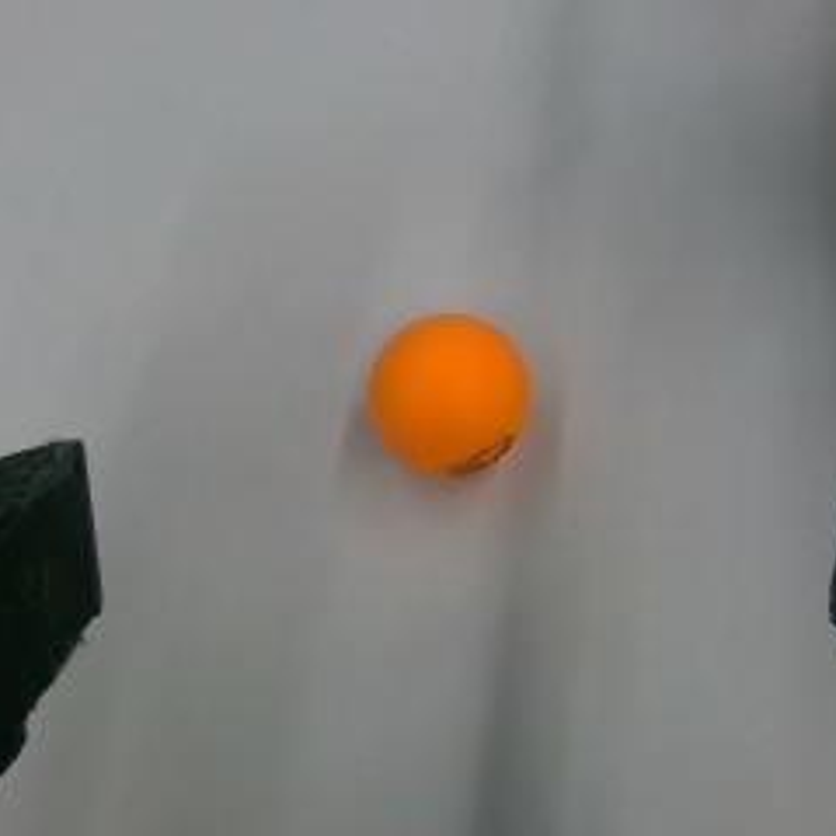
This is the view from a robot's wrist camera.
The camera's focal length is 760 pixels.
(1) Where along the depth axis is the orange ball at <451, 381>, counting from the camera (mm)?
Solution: The depth is 167 mm.
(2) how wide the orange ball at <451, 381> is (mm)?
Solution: 36 mm wide.
